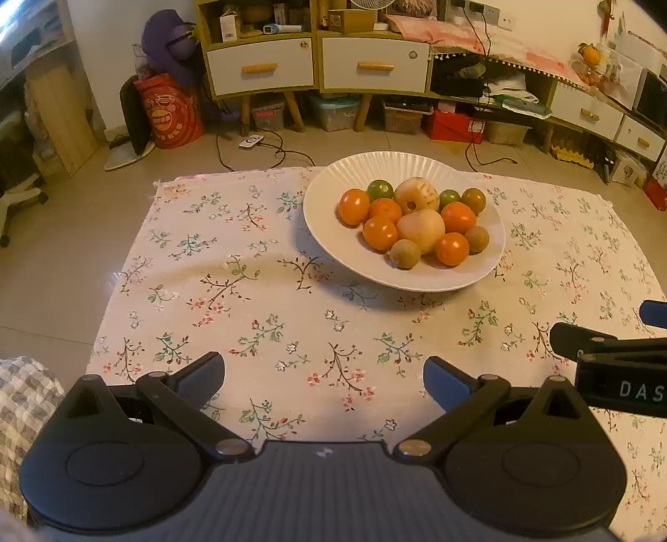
point (366,230)/point (525,166) closer to camera:
Point (366,230)
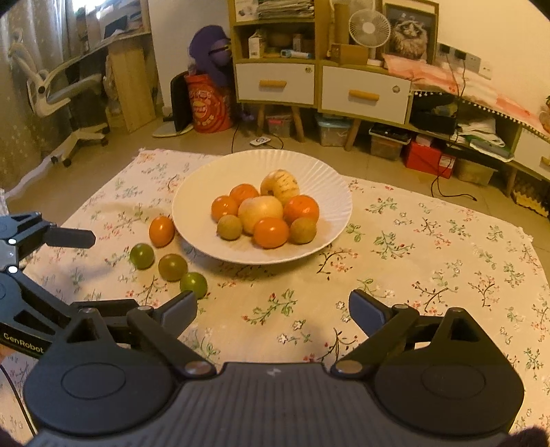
point (301,290)/point (121,408) closer to camera:
Point (121,408)
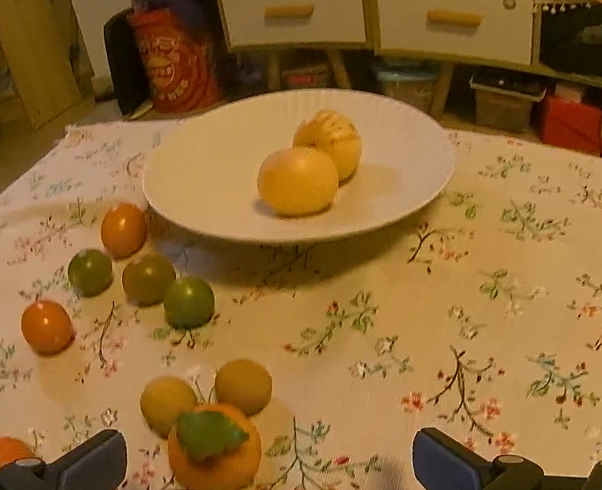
point (220,270)/point (123,412) closer to camera:
Point (123,412)
